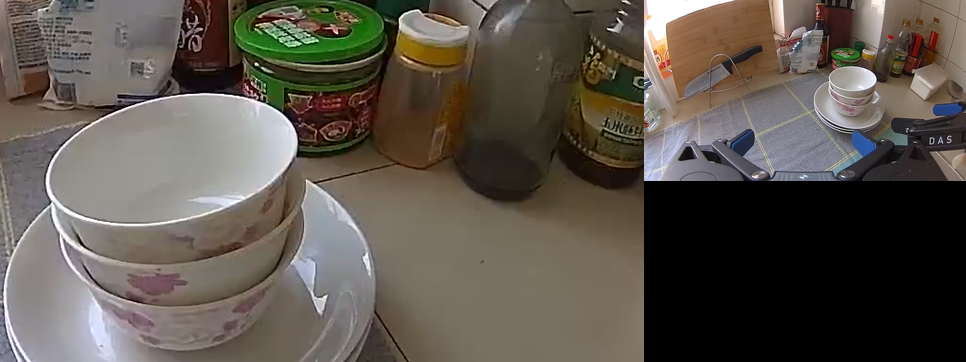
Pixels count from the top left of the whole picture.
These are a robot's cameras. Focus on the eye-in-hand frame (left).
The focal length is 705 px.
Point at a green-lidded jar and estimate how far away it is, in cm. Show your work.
Position in the image: (309, 74)
Edges: (240, 87), (383, 66)
Size in the image = sqrt((383 - 240)**2 + (87 - 66)**2) = 145 px
Physical size ~ 9.9 cm
Distance from the camera = focal length * physical size / size in the image = 705 * 9.9 / 145 = 48.1 cm
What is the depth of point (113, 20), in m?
0.488
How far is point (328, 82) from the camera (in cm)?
44.3
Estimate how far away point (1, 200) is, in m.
0.455
